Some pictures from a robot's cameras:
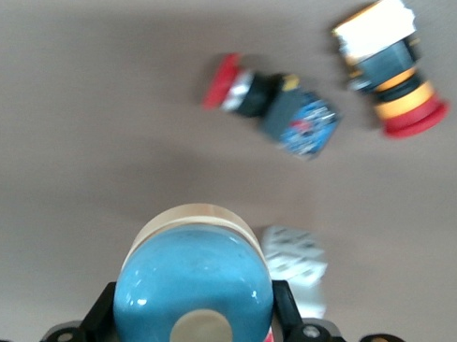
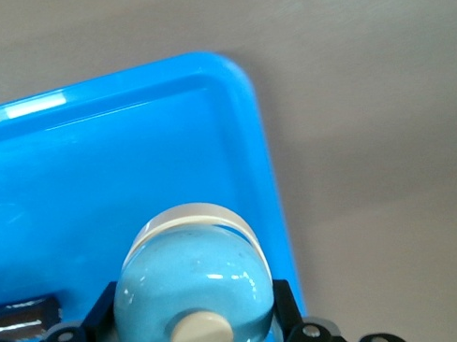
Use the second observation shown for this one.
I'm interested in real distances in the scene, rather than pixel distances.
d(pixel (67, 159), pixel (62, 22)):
100 mm
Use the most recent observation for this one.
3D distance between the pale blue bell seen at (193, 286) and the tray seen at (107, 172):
183 mm
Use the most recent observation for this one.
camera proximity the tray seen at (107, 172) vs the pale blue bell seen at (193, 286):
the pale blue bell
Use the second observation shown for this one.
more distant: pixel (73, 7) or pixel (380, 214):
pixel (380, 214)
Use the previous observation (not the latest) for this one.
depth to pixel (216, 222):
140 mm
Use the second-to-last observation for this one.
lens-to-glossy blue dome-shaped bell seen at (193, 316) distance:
113 mm
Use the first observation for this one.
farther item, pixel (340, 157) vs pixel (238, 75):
pixel (340, 157)
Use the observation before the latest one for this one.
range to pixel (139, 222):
290 mm
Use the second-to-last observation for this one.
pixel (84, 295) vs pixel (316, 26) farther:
pixel (84, 295)
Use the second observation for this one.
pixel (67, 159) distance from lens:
272 mm
